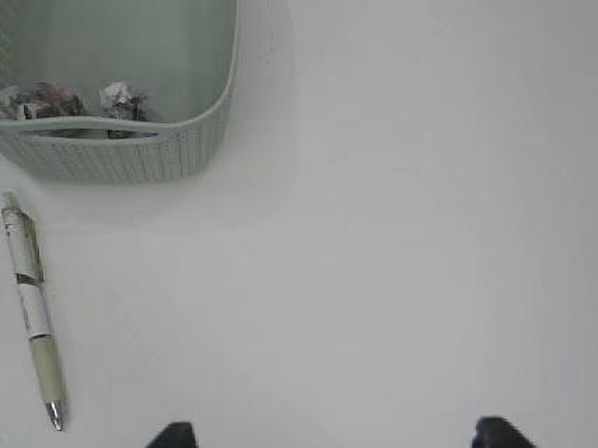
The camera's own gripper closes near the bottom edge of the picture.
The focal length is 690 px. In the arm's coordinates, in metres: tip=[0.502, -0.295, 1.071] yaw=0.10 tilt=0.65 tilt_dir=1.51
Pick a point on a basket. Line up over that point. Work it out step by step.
Basket: pixel (163, 41)
Going straight down, the gripper lands at: (263, 441)
Offset right in the picture ≈ -0.072 m
Offset up in the picture ≈ 0.271 m
Picture right, in the arm's axes = (cos(yaw), sin(yaw)) = (cos(0.10), sin(0.10)) = (0.995, 0.100)
Picture up, in the arm's axes = (-sin(yaw), cos(yaw)) = (-0.100, 0.995)
Move = offset right · picture right + offset up · picture up = -0.072 · (0.995, 0.100) + 0.271 · (-0.100, 0.995) = (-0.099, 0.262) m
New position = tip + move = (0.502, -0.295) + (-0.099, 0.262) = (0.403, -0.033) m
Distance to move = √((-0.099)² + 0.262²) = 0.280 m
Lined up to begin with (within 0.02 m)? 0.280 ≥ 0.02, so no
